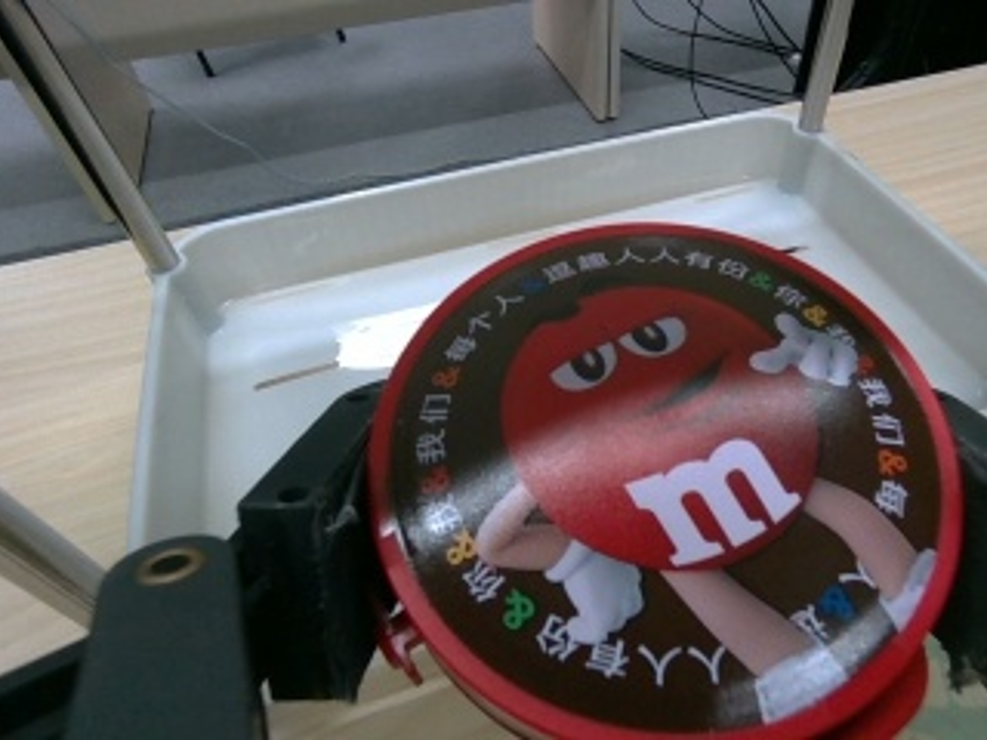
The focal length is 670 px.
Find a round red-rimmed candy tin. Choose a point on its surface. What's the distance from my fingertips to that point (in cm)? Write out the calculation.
Where the fingertips would meet: at (640, 414), depth: about 11.4 cm
Round red-rimmed candy tin: at (667, 485), depth: about 7.4 cm
Forward = object depth - fingertip depth = 7.4 - 11.4 = -4.0 cm
Right of the fingertips: about 0.0 cm
Down from the fingertips: about 0.5 cm
Distance = sqrt(forward^2 + right^2 + down^2) = sqrt((-4.0)^2 + 0.0^2 + 0.5^2) = 4.0 cm
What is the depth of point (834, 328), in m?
0.09
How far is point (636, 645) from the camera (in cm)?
6.5
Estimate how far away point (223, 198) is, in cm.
155.6
